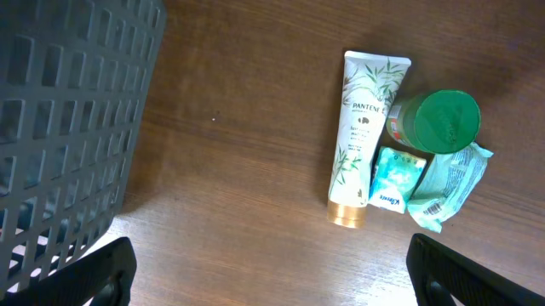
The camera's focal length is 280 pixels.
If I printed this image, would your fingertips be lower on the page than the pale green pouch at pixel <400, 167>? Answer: Yes.
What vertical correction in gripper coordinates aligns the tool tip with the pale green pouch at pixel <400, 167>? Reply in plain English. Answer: For the arm to point straight at the pale green pouch at pixel <400, 167>, its up/down shift in the gripper frame is 9.0 centimetres down.
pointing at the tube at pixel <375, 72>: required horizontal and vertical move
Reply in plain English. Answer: Lining the jaws up with the tube requires a translation of 12.1 centimetres to the right and 1.5 centimetres up.
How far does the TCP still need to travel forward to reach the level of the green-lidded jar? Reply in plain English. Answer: Counting only the direction the gripper points, the green-lidded jar is ahead of the jaw tips by 19.1 centimetres.
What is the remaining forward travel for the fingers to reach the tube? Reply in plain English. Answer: Along the gripper's pointing direction, the tube lies ahead of the fingertips by 26.5 centimetres.
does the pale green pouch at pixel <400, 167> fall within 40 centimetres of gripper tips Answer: yes
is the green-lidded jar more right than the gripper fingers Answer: yes
